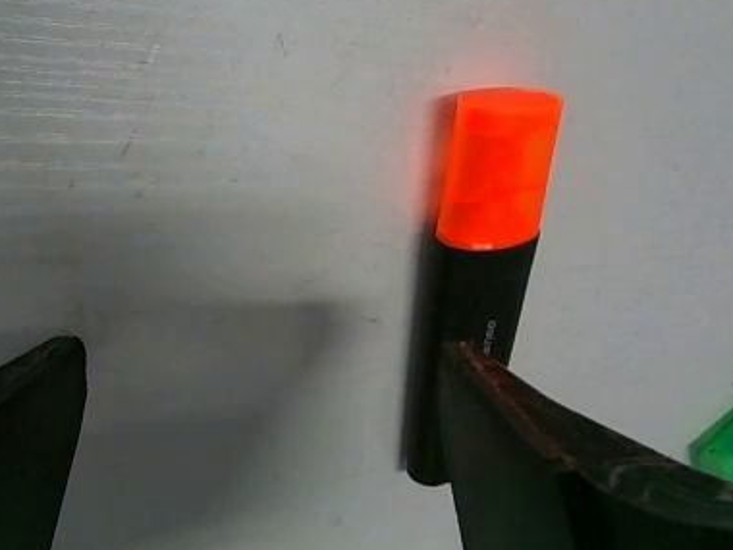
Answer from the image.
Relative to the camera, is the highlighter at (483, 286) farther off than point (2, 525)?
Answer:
Yes.
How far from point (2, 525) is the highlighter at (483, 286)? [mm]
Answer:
Around 114mm.
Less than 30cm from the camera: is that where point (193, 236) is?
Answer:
Yes.
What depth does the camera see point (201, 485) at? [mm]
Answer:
Point (201, 485) sits about 178mm away.
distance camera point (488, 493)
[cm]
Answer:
Depth: 11.4cm.
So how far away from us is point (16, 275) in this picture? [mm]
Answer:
Around 134mm.
